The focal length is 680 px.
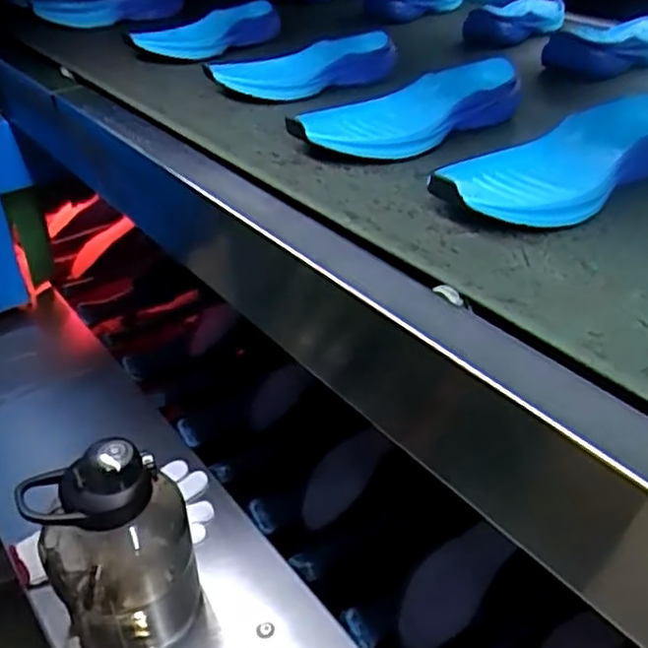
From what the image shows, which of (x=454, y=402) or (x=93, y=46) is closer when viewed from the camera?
(x=454, y=402)

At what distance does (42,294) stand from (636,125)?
93.9cm

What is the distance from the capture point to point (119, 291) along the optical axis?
4.056 feet

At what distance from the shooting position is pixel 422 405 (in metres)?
0.746

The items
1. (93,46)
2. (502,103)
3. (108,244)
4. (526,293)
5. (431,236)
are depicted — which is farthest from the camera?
(108,244)

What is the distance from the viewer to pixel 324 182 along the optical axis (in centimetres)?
58.5

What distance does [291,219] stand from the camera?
52.2 cm

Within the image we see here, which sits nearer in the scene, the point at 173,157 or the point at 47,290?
the point at 173,157

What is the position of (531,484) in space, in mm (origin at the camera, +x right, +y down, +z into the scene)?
(226, 174, 746)

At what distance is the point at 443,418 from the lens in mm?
751

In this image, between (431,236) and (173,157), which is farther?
(173,157)

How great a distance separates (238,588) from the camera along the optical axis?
2.382 ft

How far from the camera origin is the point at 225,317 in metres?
1.060

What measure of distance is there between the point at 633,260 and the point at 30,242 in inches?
38.31

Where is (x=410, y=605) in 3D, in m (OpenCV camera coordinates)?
(0.095, 0.310, 0.754)

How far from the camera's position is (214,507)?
2.671 feet

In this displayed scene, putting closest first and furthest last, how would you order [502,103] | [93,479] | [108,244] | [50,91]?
[93,479]
[502,103]
[50,91]
[108,244]

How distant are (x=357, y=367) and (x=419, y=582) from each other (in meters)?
0.255

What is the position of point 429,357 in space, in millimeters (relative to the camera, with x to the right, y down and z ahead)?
(111, 36, 720)

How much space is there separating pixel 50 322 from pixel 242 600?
0.629m

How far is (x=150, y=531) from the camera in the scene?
2.220 feet

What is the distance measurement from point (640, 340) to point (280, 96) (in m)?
0.506

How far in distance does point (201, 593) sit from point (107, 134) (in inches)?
18.39
